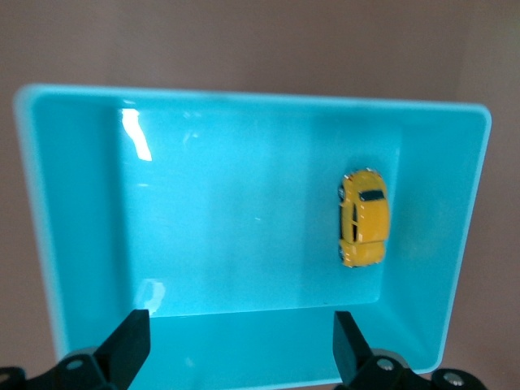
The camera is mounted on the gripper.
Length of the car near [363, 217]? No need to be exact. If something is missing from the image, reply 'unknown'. 4 inches
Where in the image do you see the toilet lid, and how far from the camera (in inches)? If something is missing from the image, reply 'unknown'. unknown
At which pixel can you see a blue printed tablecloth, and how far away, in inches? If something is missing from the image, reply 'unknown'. unknown
